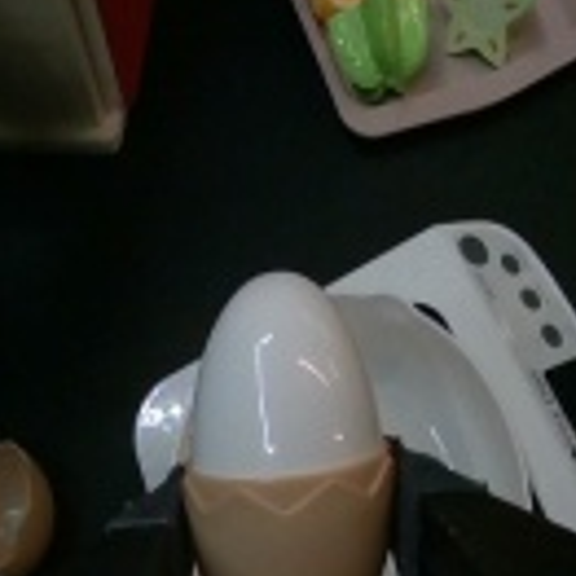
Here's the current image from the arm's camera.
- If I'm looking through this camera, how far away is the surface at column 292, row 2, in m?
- 0.416m
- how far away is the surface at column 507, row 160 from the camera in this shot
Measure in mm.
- 351mm
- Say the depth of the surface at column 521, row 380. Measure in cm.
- 27.6cm
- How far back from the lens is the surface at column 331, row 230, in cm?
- 34.6cm
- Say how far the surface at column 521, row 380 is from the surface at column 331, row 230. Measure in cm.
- 11.1cm
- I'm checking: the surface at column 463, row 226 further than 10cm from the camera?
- Yes
